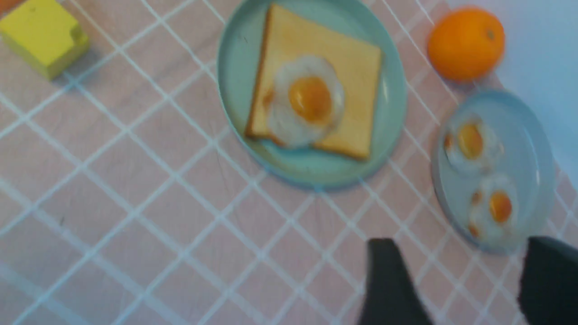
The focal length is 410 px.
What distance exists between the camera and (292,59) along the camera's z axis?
0.336 metres

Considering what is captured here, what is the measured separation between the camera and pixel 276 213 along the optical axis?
350 millimetres

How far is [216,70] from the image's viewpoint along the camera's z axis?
315 millimetres

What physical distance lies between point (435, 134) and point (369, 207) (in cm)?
12.0

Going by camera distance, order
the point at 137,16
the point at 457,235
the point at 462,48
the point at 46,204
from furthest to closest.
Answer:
the point at 457,235 > the point at 462,48 > the point at 137,16 > the point at 46,204

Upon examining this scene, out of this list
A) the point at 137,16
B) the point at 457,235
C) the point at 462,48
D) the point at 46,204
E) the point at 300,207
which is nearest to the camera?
the point at 46,204

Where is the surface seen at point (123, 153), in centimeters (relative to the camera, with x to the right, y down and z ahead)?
(-12.7, -1.2, 29.9)

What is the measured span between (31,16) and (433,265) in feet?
1.296

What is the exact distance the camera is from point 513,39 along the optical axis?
460mm

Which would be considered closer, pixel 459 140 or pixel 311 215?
pixel 311 215

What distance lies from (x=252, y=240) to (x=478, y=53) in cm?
28.1

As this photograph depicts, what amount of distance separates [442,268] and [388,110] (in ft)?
0.572

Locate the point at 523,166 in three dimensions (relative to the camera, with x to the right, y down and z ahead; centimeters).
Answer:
(27.2, -0.4, 49.5)

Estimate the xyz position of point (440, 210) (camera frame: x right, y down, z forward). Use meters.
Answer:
(0.152, 0.042, 0.435)

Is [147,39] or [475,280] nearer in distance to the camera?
[147,39]

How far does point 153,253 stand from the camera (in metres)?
0.303

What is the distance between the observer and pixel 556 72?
458 millimetres

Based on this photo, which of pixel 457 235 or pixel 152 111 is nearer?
pixel 152 111

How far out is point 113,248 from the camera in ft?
0.958

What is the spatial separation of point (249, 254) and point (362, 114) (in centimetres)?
15.8

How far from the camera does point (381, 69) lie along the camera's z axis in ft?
1.332

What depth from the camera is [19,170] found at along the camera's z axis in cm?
27.0

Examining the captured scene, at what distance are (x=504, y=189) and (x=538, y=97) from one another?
12.4cm
